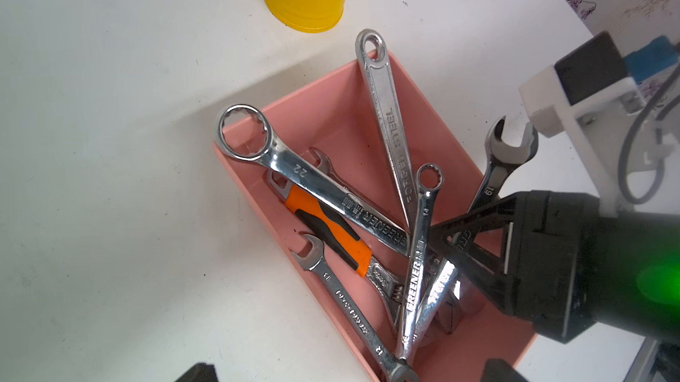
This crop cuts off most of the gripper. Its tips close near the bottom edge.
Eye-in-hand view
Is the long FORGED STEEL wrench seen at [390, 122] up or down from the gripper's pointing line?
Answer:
up
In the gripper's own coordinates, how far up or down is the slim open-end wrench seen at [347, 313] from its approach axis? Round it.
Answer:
down: 9 centimetres
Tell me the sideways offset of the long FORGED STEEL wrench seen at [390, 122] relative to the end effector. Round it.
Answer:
right: 3 centimetres
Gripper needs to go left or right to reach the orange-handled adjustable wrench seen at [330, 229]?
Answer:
left
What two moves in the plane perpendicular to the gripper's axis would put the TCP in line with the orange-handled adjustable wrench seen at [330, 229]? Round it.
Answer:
left: 2 centimetres, then down: 3 centimetres
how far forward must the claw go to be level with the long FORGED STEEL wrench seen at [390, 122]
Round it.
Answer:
about 17 centimetres
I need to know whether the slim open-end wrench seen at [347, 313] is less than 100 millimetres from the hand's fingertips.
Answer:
no
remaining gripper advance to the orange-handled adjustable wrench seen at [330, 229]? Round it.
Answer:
about 15 centimetres
